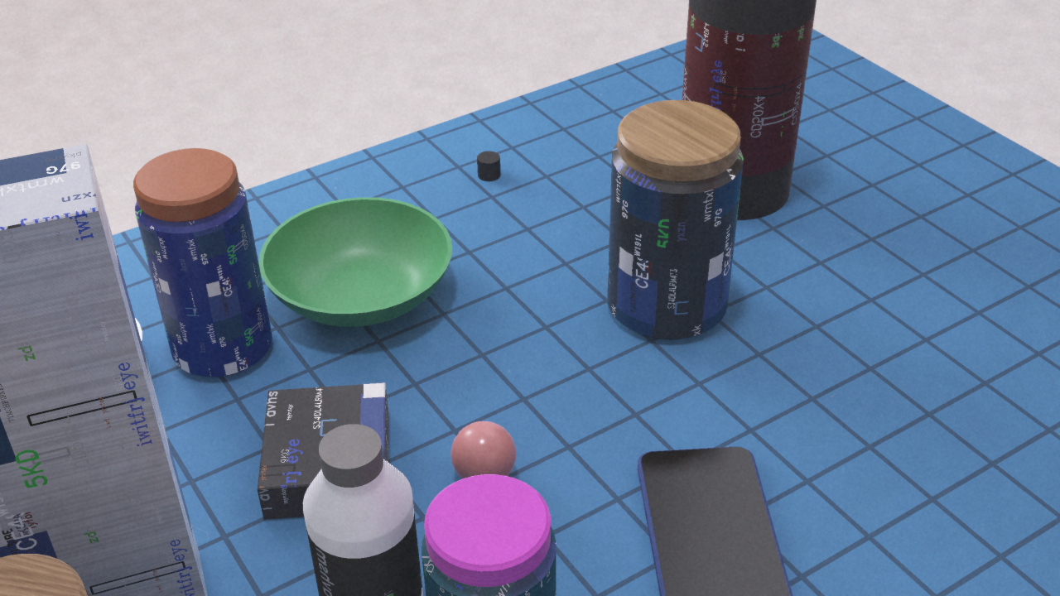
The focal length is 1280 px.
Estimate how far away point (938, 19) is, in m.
2.99
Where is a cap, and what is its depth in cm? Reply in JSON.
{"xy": [489, 165], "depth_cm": 100.0}
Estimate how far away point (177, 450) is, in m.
0.79
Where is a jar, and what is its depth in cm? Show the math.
Position in the image: (203, 261)
Edge pixels: (177, 149), (233, 373)
Size in pixels = sqrt((233 - 177)**2 + (373 - 149)**2) = 231 px
Physical size ~ 14.9 cm
Depth = focal length * physical size / size in pixels = 1280 * 14.9 / 231 = 82.6 cm
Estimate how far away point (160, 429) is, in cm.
60.4
